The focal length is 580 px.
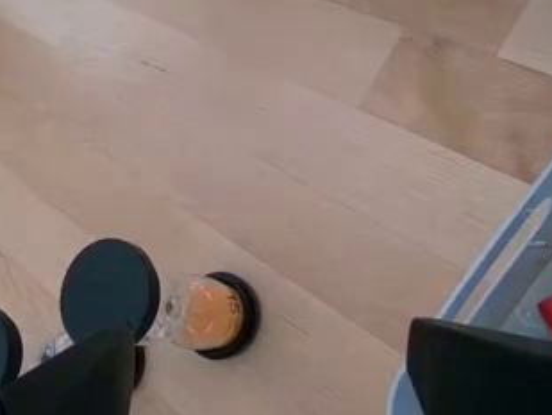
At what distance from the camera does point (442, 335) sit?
0.320 ft

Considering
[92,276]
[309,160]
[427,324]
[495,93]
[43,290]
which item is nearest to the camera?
[427,324]

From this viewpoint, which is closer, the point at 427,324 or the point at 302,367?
the point at 427,324

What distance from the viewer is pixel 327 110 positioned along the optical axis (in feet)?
1.031

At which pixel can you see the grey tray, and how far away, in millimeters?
(495,288), 213 millimeters

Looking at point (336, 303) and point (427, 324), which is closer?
point (427, 324)

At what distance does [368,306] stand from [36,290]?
0.734 ft

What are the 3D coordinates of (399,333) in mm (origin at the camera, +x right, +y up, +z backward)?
(56, -58, -269)

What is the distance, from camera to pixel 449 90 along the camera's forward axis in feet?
0.949

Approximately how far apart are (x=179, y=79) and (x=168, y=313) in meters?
0.174

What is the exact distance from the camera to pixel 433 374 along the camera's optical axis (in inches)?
3.94

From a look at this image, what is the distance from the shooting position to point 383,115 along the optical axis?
301mm

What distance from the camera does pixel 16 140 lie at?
41.5 centimetres

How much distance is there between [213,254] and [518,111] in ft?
0.546

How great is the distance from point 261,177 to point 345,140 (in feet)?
0.163

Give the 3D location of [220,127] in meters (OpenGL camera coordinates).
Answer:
(-0.033, 0.046, -0.341)

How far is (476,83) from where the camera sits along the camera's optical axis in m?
0.285

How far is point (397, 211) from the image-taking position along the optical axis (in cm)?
28.5
